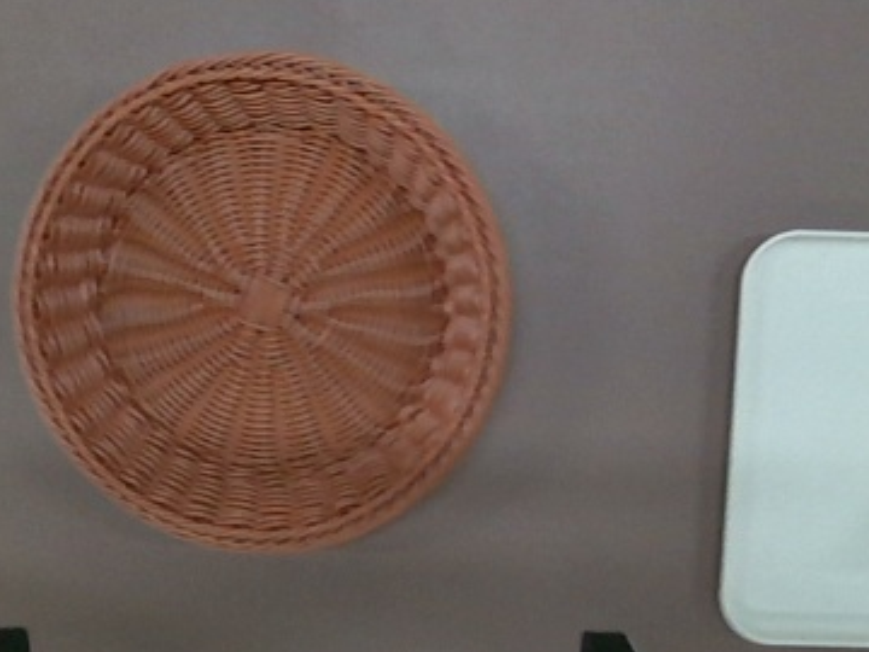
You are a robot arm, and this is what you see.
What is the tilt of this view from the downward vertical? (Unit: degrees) About 5 degrees
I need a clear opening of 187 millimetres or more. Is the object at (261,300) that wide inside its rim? Yes
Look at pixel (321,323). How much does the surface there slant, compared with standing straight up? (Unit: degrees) About 89 degrees
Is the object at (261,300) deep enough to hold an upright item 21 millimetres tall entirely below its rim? Yes
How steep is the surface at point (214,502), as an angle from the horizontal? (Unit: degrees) About 47 degrees
